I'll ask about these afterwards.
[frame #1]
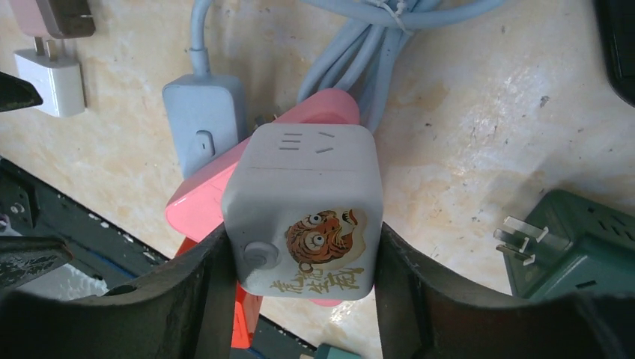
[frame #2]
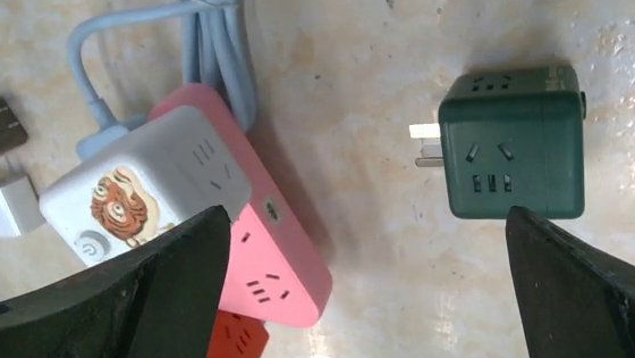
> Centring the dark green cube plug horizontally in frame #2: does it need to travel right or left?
left
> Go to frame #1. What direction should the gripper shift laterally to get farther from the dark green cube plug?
left
